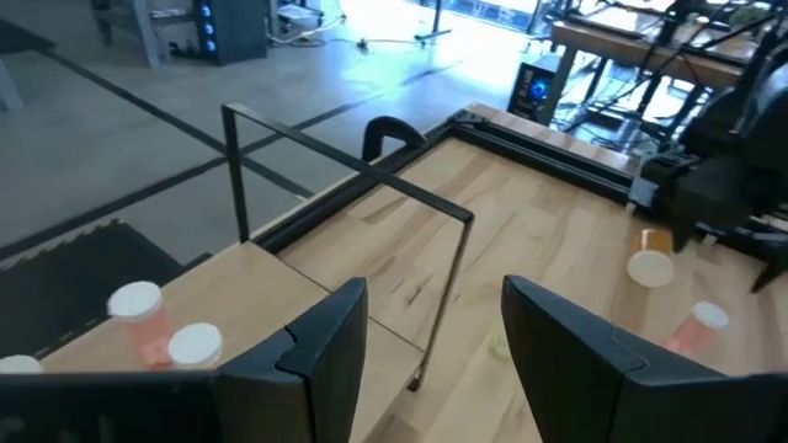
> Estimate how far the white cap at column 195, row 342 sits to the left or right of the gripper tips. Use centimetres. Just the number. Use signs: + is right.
-12.3
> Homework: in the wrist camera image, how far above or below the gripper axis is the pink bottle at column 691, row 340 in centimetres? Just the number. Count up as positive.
-17.3
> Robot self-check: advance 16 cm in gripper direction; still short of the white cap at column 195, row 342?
no
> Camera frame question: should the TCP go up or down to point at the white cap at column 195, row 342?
down
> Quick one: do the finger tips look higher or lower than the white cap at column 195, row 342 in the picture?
higher
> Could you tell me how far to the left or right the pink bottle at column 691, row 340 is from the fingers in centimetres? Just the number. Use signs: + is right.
26.5
